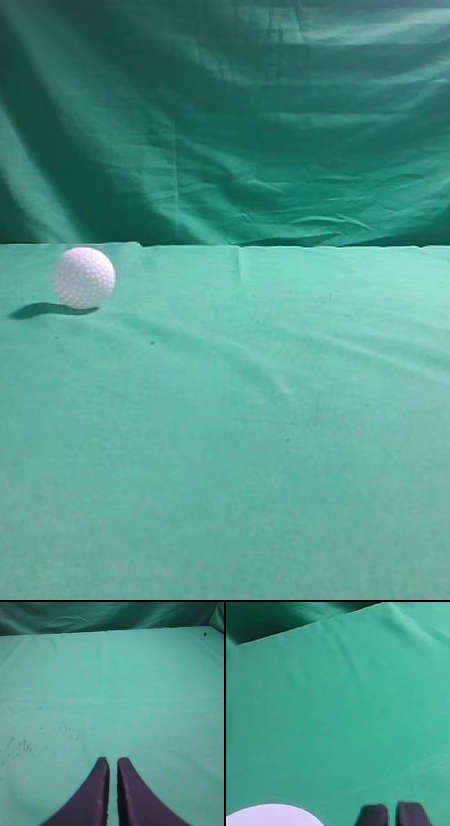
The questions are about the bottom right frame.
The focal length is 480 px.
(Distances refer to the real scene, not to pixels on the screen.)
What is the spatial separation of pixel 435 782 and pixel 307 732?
0.526ft

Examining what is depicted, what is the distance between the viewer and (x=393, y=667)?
597 millimetres

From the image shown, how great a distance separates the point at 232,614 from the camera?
687 millimetres

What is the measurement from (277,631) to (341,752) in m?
0.293

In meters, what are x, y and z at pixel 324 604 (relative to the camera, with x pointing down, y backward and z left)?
(-0.161, -0.719, 0.020)

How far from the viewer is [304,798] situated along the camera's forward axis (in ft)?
1.485

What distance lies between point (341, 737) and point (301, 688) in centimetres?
11.5

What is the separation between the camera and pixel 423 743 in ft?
1.572

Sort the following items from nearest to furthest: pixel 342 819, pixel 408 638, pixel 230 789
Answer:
pixel 342 819 < pixel 230 789 < pixel 408 638

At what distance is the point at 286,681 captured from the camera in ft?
2.023

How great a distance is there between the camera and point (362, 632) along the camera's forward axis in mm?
678

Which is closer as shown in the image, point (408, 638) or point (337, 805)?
point (337, 805)

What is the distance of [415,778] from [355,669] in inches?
8.17

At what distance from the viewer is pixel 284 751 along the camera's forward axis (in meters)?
0.512

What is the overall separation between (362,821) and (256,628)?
636mm

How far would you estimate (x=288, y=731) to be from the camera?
1.764 ft

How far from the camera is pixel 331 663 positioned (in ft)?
2.068

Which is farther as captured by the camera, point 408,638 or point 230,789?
point 408,638

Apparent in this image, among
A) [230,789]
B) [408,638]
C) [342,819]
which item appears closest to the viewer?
[342,819]

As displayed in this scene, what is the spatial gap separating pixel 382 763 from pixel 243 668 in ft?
0.914

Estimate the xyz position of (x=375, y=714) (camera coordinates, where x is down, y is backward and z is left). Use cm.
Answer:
(0.1, -53.2, -4.1)

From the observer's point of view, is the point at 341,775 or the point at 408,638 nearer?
the point at 341,775

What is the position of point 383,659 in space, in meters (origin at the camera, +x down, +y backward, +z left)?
(-0.069, -0.616, -0.058)
